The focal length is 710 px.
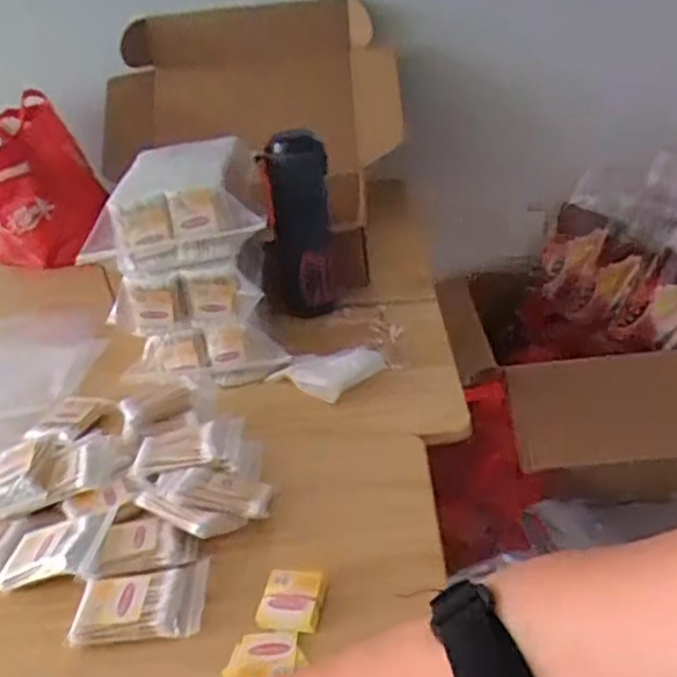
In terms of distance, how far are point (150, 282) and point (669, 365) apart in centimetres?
81.9

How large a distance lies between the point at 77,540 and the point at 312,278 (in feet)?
1.420

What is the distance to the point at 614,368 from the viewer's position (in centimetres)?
110.7

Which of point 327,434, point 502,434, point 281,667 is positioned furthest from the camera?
point 502,434

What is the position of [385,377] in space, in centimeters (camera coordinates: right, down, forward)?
(5.1, 4.2, 76.0)

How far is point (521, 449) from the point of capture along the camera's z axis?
3.808ft

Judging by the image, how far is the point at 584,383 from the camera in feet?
3.681

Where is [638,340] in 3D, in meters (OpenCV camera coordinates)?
(0.486, 0.003, 1.145)

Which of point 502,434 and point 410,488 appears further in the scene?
point 502,434

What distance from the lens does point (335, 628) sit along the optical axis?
0.492 m

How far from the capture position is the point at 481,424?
111.7cm

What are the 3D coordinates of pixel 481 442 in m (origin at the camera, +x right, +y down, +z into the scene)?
(0.229, 0.166, 1.129)

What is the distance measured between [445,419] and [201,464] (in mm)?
241

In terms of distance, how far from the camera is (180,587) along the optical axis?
0.526 m

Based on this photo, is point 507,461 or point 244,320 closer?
point 244,320

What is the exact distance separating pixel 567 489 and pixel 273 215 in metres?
0.674

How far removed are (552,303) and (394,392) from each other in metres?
0.611

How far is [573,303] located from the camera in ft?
4.032

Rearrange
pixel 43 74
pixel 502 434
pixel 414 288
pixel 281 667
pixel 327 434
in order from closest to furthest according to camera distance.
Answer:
pixel 281 667
pixel 327 434
pixel 414 288
pixel 502 434
pixel 43 74

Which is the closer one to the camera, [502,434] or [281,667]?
[281,667]

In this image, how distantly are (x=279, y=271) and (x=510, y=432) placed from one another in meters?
0.473

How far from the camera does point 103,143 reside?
4.231 ft

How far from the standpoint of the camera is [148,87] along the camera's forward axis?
1.144m
